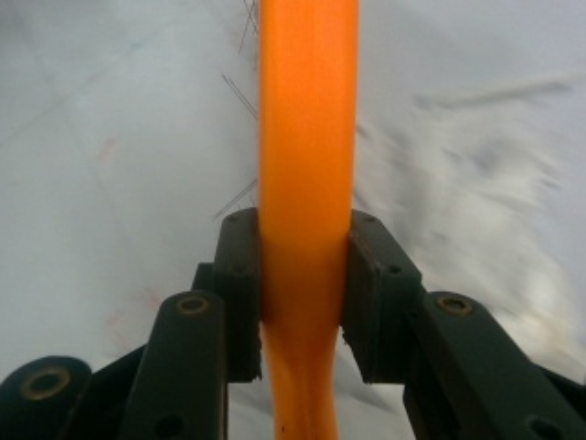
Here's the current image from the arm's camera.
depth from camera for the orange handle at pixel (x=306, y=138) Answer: 3.4 inches
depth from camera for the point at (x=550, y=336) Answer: 5.6 inches
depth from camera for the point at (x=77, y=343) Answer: 6.6 inches
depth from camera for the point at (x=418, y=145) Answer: 6.4 inches
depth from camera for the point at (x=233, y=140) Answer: 7.0 inches
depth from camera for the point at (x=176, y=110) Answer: 7.3 inches
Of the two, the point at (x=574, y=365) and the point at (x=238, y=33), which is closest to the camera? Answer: the point at (x=574, y=365)
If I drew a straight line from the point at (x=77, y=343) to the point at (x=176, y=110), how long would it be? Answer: 4.5 inches
